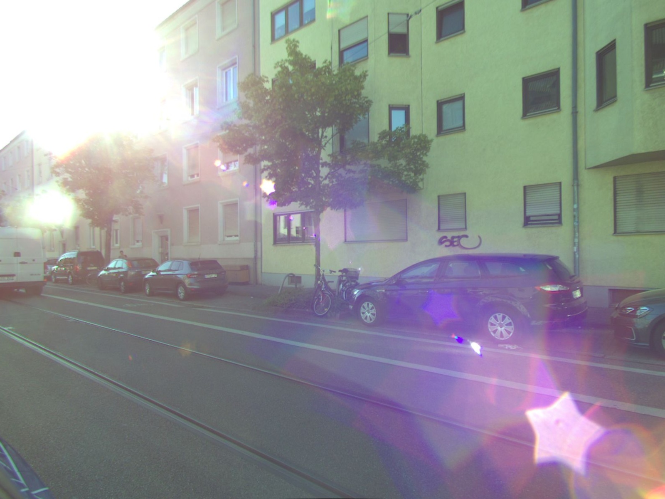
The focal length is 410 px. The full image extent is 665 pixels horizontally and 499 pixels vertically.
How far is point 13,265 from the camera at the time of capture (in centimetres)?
1429

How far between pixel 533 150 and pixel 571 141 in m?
0.84

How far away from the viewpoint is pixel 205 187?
806 inches

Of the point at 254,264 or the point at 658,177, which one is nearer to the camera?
the point at 658,177

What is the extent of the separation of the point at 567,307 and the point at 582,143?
5139 mm

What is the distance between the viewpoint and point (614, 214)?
9253 millimetres

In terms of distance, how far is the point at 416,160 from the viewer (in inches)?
406

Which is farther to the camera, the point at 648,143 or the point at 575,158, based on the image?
the point at 575,158

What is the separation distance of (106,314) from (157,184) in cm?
1489

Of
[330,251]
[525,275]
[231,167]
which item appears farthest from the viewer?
[231,167]

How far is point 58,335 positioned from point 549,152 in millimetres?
11372

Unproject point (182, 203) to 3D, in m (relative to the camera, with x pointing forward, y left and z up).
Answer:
(21.99, 7.95, 2.34)

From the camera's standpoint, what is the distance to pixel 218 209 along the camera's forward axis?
19.7 meters

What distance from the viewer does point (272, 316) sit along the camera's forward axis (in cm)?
1073

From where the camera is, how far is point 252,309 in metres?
12.0

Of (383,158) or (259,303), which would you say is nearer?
(383,158)

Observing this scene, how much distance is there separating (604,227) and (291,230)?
10.6 m

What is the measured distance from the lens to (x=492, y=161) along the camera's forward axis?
11063mm

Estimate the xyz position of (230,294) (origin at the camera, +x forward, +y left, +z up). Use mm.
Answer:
(16018, 3946, -1691)

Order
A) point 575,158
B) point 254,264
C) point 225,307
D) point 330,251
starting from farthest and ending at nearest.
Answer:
point 254,264
point 330,251
point 225,307
point 575,158

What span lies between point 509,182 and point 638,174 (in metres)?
2.71

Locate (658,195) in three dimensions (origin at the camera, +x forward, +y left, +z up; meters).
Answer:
(8.81, -6.95, 1.12)

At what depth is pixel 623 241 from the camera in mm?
9187
